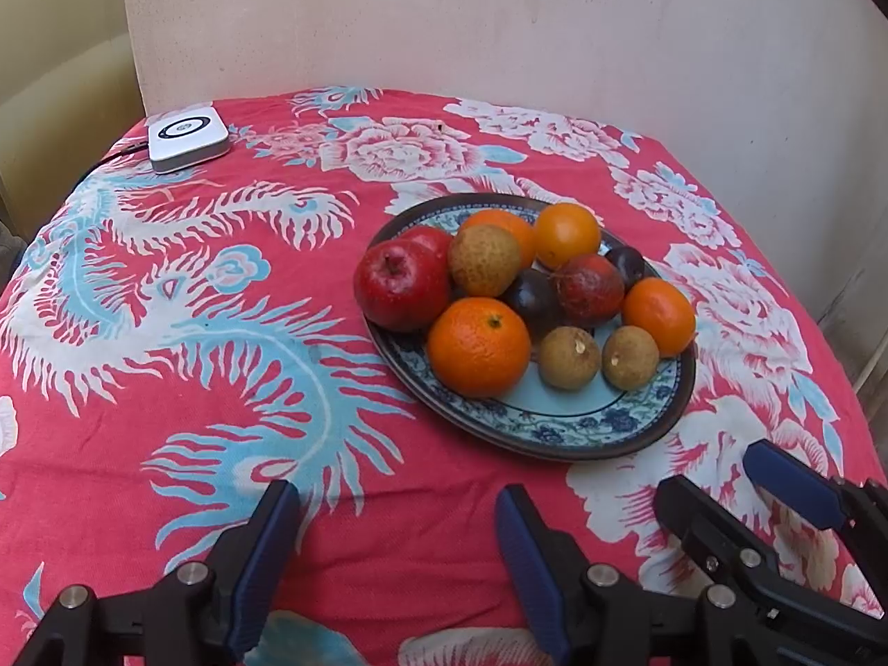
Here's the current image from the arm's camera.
Should the operator aim the camera further left or right to push the round plate at [594, 422] out of the frame sooner?
1. left 2. right
Answer: 1
To decrease the gap between the reddish fruit at [587, 284] and the red apple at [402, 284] by moving only the reddish fruit at [587, 284], do I sweep it left or right in the image?
1. left 2. right
Answer: 1
Which horizontal direction in the camera image points from the reddish fruit at [587, 284] toward the red apple: right or left?
1. right 2. left
Answer: 2
